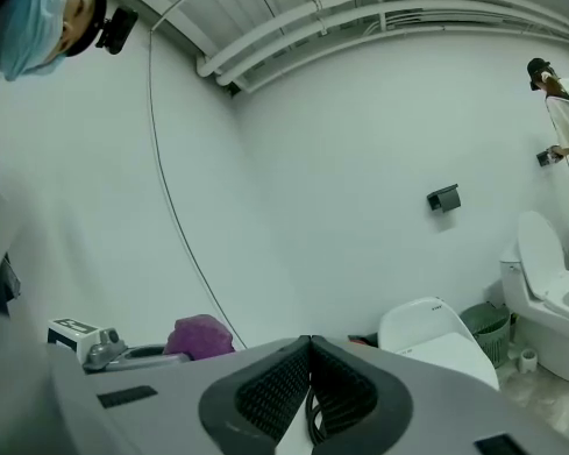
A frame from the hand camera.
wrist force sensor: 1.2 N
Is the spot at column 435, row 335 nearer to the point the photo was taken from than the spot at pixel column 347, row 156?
Yep
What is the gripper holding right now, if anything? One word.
Nothing
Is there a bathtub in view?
No, there's no bathtub in view.
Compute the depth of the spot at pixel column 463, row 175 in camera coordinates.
Somewhere near 78.9 centimeters.
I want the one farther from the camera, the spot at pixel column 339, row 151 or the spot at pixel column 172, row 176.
The spot at pixel column 339, row 151 is the more distant one.
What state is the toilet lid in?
Open, lifted up
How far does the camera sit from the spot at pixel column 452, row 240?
The spot at pixel column 452, row 240 sits about 80.6 centimeters away.
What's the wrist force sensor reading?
The wrist force sensor reads 1.2 N.
